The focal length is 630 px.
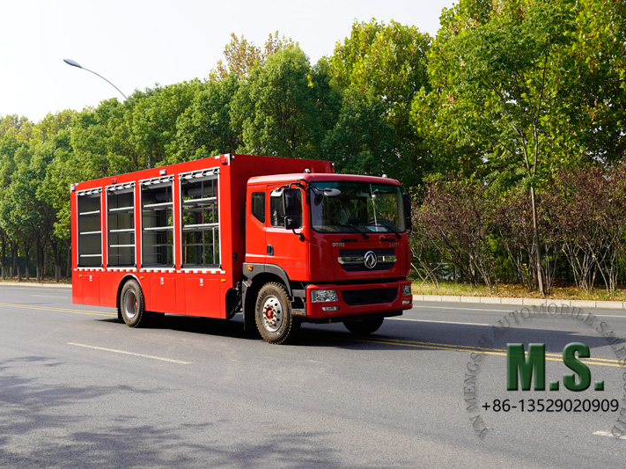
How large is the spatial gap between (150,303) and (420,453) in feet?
29.6

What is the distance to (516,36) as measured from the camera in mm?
17278

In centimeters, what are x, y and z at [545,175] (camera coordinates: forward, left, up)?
(1969, -719, 183)

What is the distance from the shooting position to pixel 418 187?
25324mm

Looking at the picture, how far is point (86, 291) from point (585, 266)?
1435cm

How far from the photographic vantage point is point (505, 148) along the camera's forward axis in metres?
21.1

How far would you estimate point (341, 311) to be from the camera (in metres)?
9.68

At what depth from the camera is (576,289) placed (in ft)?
65.5

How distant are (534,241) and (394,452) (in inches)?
619

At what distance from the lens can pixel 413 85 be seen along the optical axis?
104 feet

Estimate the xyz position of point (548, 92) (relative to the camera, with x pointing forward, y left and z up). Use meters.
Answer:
(21.00, -7.75, 4.68)

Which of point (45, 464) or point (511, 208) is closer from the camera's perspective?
point (45, 464)

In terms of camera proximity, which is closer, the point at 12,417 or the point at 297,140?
the point at 12,417

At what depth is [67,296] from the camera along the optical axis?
80.2ft

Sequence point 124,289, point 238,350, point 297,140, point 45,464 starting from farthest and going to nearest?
point 297,140
point 124,289
point 238,350
point 45,464

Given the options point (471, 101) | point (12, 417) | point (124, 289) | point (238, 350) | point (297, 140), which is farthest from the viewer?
point (297, 140)

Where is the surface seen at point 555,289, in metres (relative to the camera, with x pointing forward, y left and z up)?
(20.70, -7.87, -1.78)

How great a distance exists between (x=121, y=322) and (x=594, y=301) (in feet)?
38.4

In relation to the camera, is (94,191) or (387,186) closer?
(387,186)

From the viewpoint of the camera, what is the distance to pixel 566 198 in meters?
19.1

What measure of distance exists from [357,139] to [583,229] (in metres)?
11.9

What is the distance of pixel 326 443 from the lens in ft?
16.8

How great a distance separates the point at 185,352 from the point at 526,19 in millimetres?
13498
